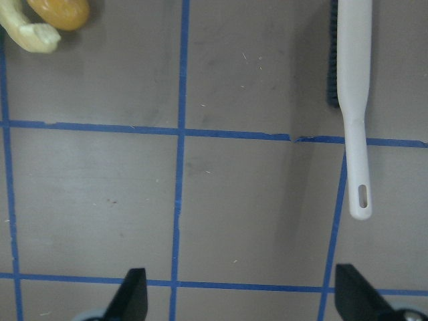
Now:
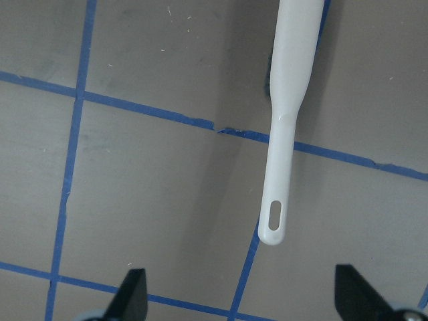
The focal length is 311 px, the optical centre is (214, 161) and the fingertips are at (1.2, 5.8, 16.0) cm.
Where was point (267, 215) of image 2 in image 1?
[357, 197]
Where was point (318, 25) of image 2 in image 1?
[370, 45]
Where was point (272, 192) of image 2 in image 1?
[357, 179]
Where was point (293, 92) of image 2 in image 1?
[359, 100]
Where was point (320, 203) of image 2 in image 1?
[385, 183]
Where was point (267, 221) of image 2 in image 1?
[358, 201]
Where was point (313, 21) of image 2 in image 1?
[367, 43]
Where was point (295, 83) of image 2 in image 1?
[359, 93]
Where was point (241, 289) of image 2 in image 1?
[329, 266]
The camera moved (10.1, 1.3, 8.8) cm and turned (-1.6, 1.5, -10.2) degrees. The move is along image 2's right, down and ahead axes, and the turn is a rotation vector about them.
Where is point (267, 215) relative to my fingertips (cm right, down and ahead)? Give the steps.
Match in image 1: (357, 197)
Lens distortion: small
With the camera's turn undone = (357, 197) rotated by (1.6, -1.5, 10.2) degrees = (339, 212)
Parallax in x = 339 - 267 = 72 px
Pixels from centre = 339 - 214 = 125 px
Depth = (focal length * move right - pixels from centre * move ahead) / parallax = (311 * 10.1 - 125 * 8.8) / 72 = (3141.1 - 1100) / 72 = 2041.1 / 72 = 28.3 cm
Right of the camera = (x - centre x) * depth / focal length = (267 - 214) * 28.3 / 311 = 4.8 cm
Down from the camera = (y - centre y) * depth / focal length = (215 - 161) * 28.3 / 311 = 4.9 cm
From the fingertips = (right, down, depth) - fingertips = (4.8, 4.9, 28.3) - (1.2, 5.8, 16.0) = (3.6, -0.9, 12.3) cm
Would closing now pinch that exact spot? no
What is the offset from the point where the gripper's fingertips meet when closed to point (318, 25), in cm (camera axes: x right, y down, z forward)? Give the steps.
Match in image 1: (370, 45)
Lens distortion: small
With the camera's turn undone = (370, 45) rotated by (1.6, -1.5, 10.2) degrees = (380, 65)
Parallax in x = 380 - 318 = 62 px
Pixels from centre = 380 - 214 = 166 px
Depth = (focal length * move right - pixels from centre * move ahead) / parallax = (311 * 10.1 - 166 * 8.8) / 62 = (3141.1 - 1460.8) / 62 = 1680.3 / 62 = 27.1 cm
Right of the camera: about 9.1 cm
Down from the camera: about -12.0 cm
From the fingertips = (right, down, depth) - fingertips = (9.1, -12.0, 27.1) - (1.2, 5.8, 16.0) = (7.9, -17.8, 11.1) cm
Would closing now pinch that exact spot? no
